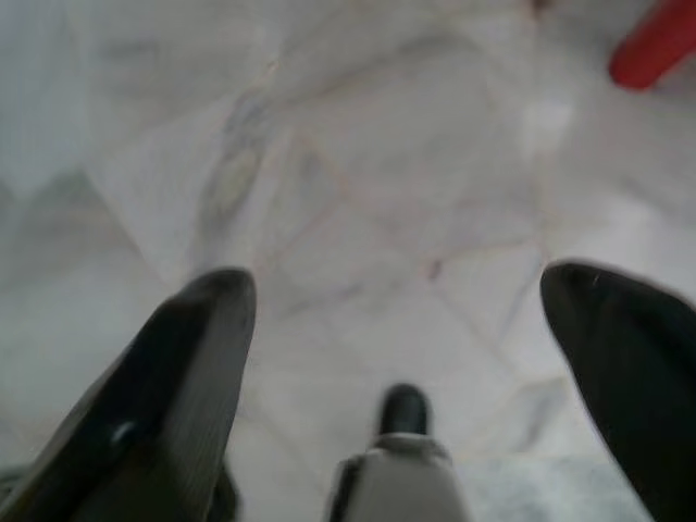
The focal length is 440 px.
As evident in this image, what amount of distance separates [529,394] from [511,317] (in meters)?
0.104

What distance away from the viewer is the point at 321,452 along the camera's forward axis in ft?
2.036

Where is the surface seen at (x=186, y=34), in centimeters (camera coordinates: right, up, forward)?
(-28.6, 39.3, 79.3)

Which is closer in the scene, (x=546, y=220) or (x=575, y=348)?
(x=575, y=348)

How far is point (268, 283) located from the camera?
0.667 m

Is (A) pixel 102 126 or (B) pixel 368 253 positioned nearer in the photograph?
(B) pixel 368 253

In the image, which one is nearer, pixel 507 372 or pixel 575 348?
pixel 575 348

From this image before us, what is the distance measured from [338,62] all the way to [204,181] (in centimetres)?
29.6

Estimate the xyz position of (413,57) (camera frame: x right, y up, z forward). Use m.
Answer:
(0.113, 0.324, 0.729)

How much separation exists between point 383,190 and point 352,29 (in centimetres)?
30.7

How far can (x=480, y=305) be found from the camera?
0.616 m

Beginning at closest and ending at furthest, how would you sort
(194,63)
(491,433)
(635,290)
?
1. (635,290)
2. (491,433)
3. (194,63)

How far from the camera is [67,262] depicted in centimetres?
77.9

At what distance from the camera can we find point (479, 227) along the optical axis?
0.629 m

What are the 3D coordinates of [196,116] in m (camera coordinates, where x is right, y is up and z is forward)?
(-0.255, 0.233, 0.755)

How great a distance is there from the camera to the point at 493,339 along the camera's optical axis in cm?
60.7

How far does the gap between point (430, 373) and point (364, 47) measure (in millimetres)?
538

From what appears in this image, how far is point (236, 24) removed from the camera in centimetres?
77.9

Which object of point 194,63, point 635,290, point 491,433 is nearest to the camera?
point 635,290

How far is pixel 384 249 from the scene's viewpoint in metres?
0.645

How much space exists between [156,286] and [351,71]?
0.474 m

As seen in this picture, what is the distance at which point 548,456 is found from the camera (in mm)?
577

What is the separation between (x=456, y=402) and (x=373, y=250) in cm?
24.1
